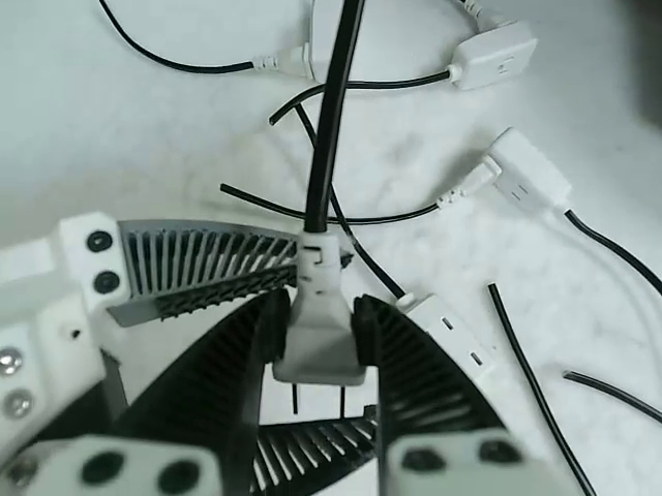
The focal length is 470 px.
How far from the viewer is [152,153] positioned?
0.30 meters

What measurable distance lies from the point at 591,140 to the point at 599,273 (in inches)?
3.59

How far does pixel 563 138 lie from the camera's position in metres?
0.31

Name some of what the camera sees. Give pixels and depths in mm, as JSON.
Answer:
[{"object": "pale grey plug", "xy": [319, 331], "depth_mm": 123}]

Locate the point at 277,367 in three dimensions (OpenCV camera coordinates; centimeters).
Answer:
(-1.3, 3.3, 12.4)

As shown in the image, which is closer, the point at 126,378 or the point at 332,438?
the point at 332,438

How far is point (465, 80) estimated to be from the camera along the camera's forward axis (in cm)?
31.0

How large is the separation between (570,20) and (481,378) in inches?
10.57

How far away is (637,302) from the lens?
269 millimetres

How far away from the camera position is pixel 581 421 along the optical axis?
0.25m

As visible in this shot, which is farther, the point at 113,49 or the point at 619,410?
the point at 113,49

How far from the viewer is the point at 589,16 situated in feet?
1.13

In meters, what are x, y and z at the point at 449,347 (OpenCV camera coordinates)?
(0.068, 0.058, 0.257)

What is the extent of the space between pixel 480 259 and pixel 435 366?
18.6 cm

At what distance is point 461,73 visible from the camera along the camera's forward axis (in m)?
0.31

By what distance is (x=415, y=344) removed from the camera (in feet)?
0.37

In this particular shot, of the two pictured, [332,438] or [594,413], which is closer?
[332,438]

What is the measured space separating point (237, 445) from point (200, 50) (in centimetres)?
30.9
